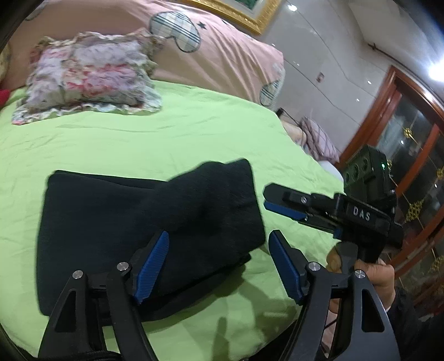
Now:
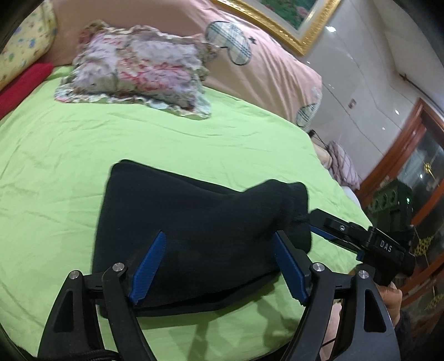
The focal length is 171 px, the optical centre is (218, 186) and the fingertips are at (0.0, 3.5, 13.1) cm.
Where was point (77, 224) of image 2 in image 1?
[32, 242]
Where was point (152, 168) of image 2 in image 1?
[80, 174]
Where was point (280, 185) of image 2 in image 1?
[214, 166]
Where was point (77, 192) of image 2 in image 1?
[30, 211]
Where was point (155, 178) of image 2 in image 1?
[82, 183]
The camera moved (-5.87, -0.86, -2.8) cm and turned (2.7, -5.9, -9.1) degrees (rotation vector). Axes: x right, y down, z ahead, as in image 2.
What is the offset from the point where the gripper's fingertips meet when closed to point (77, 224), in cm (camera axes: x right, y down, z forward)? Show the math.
Same point in image 1: (32, 242)
Lens distortion: too large to triangulate
Depth ≈ 15.3 cm
Right of the camera ≈ -17.3 cm
Down from the camera ≈ 4.7 cm
Offset = (right, down, depth) - fingertips = (-17.3, 4.7, 15.3) - (0.0, 3.5, 13.1) = (-17.3, 1.2, 2.2) cm
Between the fingers? no
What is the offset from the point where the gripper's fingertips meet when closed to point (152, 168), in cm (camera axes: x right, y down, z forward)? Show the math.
Same point in image 1: (80, 174)
Lens distortion: too large to triangulate
Depth ≈ 18.2 cm
Right of the camera ≈ -7.4 cm
Down from the camera ≈ -2.0 cm
Offset = (right, down, depth) - fingertips = (-7.4, -2.0, 18.2) - (0.0, 3.5, 13.1) = (-7.4, -5.5, 5.1) cm
Between the fingers? no
